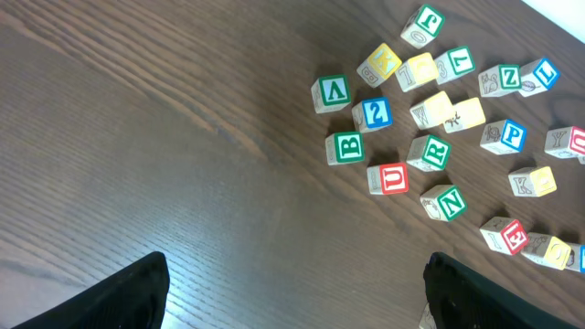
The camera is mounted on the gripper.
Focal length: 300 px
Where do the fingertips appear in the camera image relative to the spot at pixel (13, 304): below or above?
Above
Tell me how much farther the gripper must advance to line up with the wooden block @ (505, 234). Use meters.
0.188m
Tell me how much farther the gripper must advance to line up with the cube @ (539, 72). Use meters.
0.294m
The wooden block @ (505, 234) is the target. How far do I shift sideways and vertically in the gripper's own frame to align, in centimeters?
Right: 23.2cm, down: 14.0cm
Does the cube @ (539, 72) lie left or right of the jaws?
Right
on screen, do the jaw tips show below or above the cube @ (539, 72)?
Below
